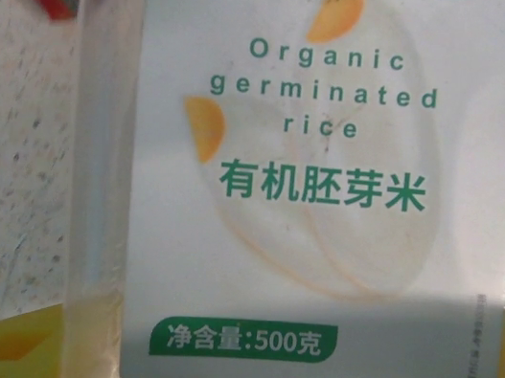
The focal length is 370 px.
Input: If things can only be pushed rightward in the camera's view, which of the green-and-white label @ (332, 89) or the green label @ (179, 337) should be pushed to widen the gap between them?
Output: the green-and-white label
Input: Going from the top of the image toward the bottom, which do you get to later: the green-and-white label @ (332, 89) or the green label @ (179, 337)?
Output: the green label
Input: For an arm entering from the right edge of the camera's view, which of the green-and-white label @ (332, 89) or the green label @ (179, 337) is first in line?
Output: the green-and-white label
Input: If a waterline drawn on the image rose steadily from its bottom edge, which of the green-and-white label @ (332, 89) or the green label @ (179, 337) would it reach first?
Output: the green label
